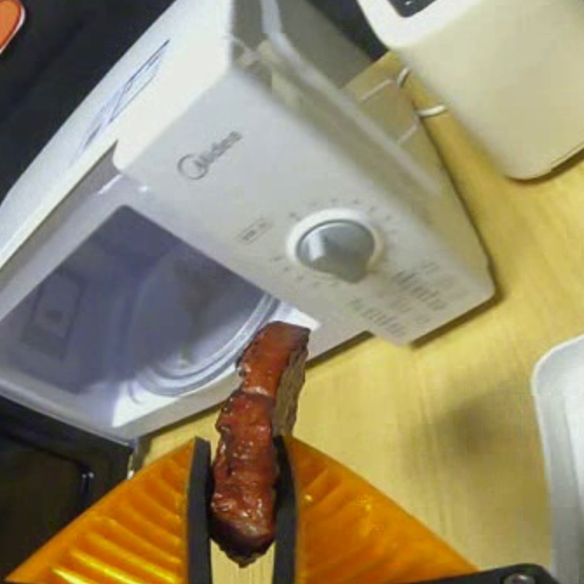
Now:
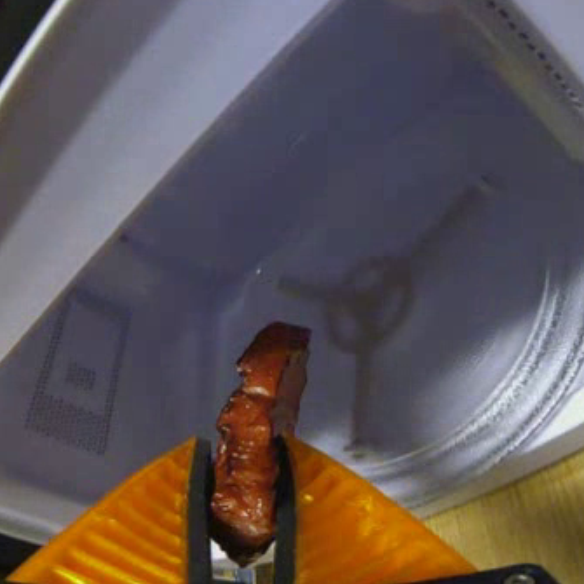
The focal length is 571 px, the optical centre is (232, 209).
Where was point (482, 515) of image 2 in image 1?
hidden
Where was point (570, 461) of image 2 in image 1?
hidden
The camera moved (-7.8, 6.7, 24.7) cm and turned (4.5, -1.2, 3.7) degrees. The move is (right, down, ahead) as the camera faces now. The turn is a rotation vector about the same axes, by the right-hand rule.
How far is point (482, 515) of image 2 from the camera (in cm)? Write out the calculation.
In image 1: hidden, so can't triangulate
Estimated depth ≈ 20.3 cm
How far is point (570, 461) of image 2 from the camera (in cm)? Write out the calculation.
In image 1: hidden, so can't triangulate
Estimated depth ≈ 18.7 cm
